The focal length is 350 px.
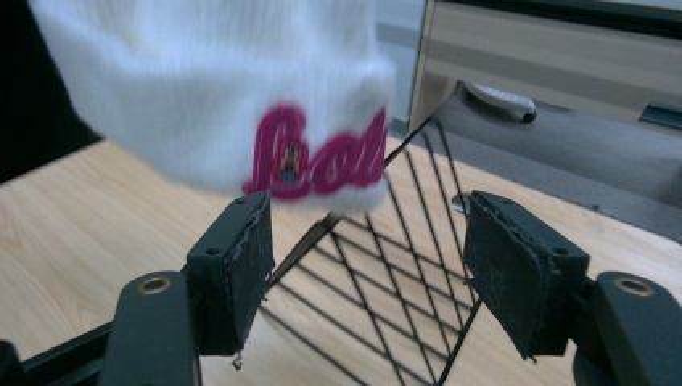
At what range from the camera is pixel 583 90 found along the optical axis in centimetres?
121.8

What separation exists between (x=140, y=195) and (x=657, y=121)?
1494mm

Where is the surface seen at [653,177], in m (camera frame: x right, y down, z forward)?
(1.340, -0.064, 1.483)

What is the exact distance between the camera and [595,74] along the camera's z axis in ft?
3.837

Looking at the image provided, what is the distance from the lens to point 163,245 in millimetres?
414

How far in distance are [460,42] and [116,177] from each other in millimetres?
1308

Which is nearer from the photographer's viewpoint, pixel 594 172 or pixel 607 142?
pixel 594 172

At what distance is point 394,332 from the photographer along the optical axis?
337 millimetres

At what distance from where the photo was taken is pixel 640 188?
1.429 m

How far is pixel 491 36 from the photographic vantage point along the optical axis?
4.242 feet

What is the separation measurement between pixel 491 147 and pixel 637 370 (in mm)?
1746

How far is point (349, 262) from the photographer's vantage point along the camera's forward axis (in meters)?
0.398

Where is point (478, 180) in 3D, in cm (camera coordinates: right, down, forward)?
(20.3, -1.7, 51.3)

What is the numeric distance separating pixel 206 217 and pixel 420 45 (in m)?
1.291

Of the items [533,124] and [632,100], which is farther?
[533,124]

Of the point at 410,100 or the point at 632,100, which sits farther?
the point at 410,100

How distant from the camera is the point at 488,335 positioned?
1.102 ft
